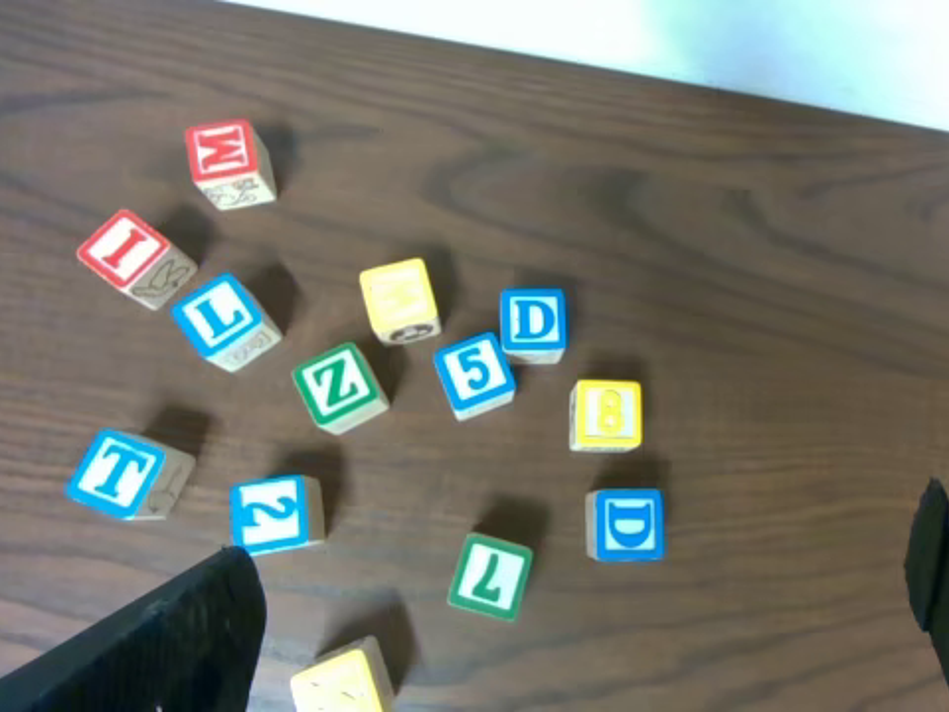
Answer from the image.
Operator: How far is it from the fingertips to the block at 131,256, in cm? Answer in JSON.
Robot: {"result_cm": 28.9}
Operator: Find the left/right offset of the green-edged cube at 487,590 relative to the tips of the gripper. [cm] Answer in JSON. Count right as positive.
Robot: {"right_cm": -3.7}
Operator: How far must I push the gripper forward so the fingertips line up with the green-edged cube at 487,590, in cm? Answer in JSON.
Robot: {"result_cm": 13.5}
